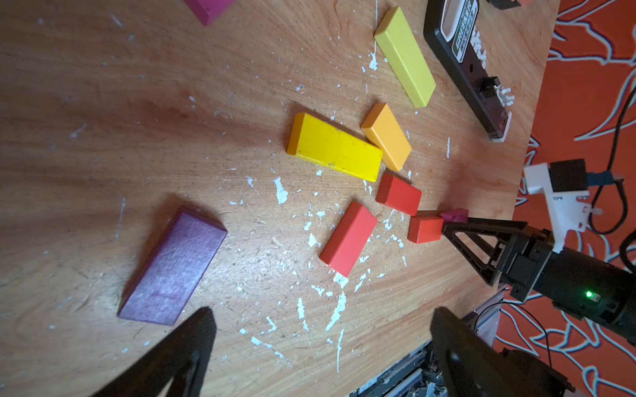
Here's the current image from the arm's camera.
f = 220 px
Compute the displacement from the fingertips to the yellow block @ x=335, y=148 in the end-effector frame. To get to the yellow block @ x=335, y=148: 1.1cm to the right, 3.8cm up and 11.0cm forward.
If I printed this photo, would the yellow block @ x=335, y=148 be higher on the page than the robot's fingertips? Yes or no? Yes.
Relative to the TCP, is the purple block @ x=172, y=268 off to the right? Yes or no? no
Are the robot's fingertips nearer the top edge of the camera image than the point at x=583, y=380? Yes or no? Yes.
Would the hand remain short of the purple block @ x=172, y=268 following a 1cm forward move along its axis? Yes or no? yes
